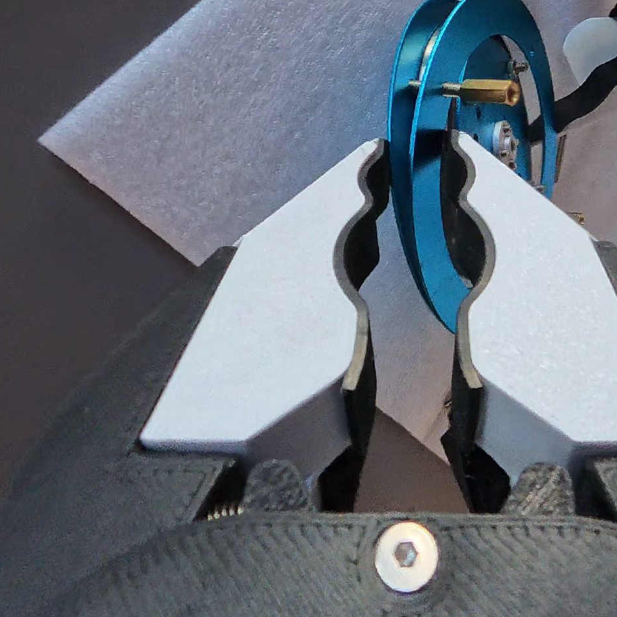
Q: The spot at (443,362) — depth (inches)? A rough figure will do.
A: 9 in
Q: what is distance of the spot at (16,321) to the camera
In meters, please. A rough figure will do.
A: 0.15 m
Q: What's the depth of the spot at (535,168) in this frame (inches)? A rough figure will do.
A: 8 in
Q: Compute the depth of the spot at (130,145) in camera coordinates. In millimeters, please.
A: 152 mm
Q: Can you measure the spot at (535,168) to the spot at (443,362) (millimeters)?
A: 91 mm
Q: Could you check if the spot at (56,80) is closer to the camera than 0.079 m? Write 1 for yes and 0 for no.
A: 0
